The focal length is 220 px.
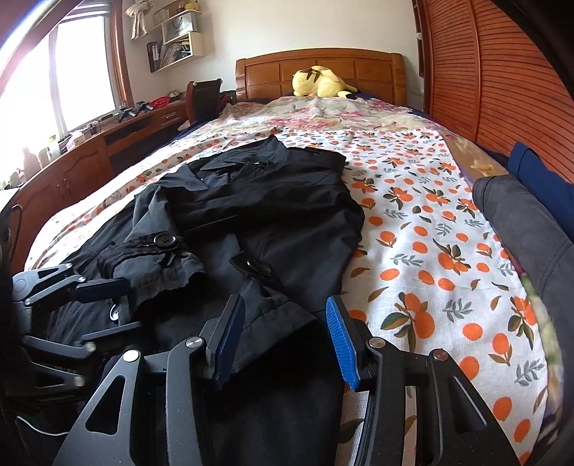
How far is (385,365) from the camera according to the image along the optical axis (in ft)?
0.211

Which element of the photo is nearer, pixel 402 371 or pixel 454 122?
pixel 402 371

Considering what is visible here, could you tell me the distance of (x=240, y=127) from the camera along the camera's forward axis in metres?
0.946

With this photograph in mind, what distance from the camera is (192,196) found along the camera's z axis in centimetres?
31.3

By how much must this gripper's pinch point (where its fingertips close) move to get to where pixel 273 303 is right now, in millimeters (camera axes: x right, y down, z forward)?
(-11, 4, 16)

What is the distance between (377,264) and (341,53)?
73.50 inches

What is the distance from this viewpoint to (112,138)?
3.353ft

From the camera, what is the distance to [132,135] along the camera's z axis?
1158 millimetres

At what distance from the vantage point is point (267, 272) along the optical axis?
181 mm

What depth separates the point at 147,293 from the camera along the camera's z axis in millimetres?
149

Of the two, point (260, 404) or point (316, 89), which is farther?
point (316, 89)

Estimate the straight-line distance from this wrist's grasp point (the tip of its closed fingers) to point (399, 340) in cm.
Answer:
8.5

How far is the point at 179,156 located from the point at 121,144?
0.972 metres

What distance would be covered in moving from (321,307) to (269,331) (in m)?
0.058

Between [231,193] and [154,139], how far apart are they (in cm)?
162.5

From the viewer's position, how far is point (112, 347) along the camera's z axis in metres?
0.099

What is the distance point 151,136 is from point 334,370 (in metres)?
1.876

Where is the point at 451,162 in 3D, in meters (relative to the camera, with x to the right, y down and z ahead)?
(0.385, -0.190, 0.406)

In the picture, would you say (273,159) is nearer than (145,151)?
Yes

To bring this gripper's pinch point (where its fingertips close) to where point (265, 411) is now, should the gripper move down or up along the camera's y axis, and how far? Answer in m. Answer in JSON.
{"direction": "down", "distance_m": 0.063}

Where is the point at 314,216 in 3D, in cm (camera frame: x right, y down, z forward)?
(3.1, -3.2, 27.4)

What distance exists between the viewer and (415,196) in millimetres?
329

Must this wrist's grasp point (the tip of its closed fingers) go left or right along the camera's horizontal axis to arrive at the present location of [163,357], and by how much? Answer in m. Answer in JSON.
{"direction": "left", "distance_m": 0.050}

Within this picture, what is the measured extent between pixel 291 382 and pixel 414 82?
2064mm

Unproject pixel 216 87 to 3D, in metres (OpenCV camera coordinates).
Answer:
(-0.545, -1.161, 1.323)

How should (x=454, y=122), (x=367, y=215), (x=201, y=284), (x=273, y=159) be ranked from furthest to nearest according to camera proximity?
(x=454, y=122)
(x=273, y=159)
(x=367, y=215)
(x=201, y=284)

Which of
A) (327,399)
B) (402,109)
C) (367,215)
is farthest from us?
(402,109)
